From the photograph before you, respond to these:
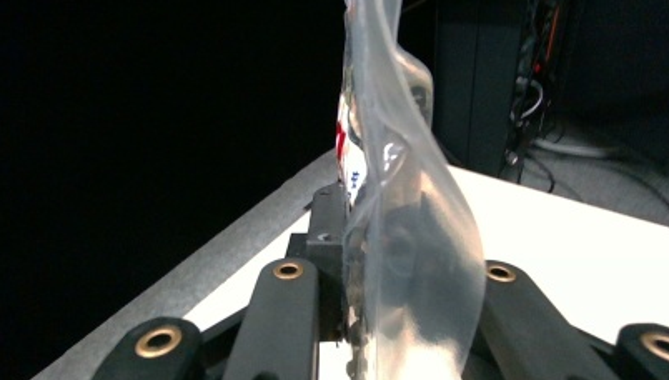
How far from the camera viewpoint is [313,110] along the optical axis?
1.177 metres

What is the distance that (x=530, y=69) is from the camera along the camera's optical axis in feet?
4.688

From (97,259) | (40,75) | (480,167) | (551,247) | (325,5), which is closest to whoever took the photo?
(551,247)

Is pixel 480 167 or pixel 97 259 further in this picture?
pixel 480 167

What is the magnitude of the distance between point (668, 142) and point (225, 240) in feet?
4.768

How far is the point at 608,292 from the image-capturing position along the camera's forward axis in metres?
0.276

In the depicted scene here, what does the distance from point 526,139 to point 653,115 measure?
15.21 inches

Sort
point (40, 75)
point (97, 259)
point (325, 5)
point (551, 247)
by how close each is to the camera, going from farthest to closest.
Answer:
point (325, 5), point (97, 259), point (40, 75), point (551, 247)

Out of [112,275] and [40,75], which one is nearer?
[40,75]

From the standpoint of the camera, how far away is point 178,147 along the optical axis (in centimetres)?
85.4

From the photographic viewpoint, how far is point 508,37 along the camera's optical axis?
1021mm

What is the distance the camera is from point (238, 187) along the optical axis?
104.4cm

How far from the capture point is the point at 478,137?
1.259 m

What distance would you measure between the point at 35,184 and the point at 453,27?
1.119m

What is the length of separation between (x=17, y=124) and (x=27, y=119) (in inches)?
0.64

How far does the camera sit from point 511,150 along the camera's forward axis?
1339 millimetres

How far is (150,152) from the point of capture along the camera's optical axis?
807 millimetres

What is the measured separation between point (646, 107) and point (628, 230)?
1227 mm

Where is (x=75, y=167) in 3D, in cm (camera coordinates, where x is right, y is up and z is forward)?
(-50.7, 4.4, 70.4)

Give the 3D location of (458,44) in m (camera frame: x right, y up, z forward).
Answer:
(0.385, 0.453, 1.113)

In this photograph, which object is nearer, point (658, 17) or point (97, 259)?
point (97, 259)

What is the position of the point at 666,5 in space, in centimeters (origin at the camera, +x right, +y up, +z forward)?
(99.6, 55.2, 107.4)

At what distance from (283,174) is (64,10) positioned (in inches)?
27.05
